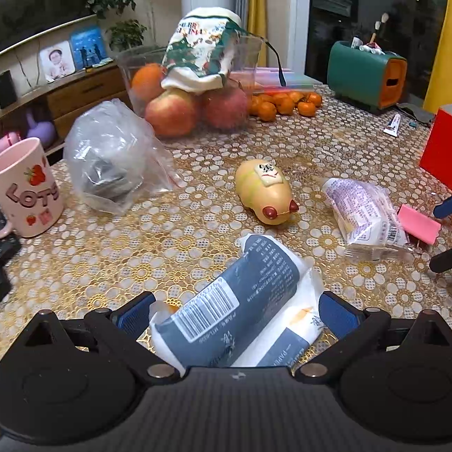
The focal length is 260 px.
[request] the tan egg-shaped toy how wide
(in meters) Tell me briefly.
[reply] The tan egg-shaped toy measures 0.047 m across.
[request] Depth reading at the tan egg-shaped toy, in meters? Use a full sentence.
[reply] The distance from the camera to the tan egg-shaped toy comes out to 0.229 m.
